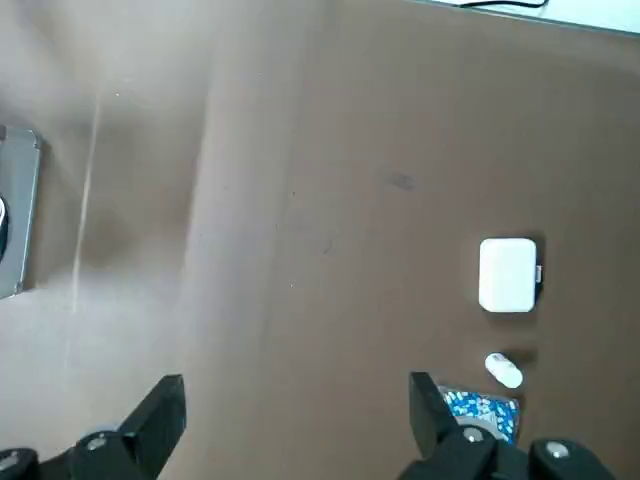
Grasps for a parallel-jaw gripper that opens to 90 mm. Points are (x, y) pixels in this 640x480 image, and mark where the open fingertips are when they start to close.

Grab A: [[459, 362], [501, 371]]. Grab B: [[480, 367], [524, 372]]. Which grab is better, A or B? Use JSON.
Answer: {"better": "B", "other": "finger_hits_object"}

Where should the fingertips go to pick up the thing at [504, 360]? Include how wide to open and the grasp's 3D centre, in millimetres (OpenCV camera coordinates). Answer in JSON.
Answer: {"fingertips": [[490, 382], [514, 356]], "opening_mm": 52, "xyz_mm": [273, 192, 579]}

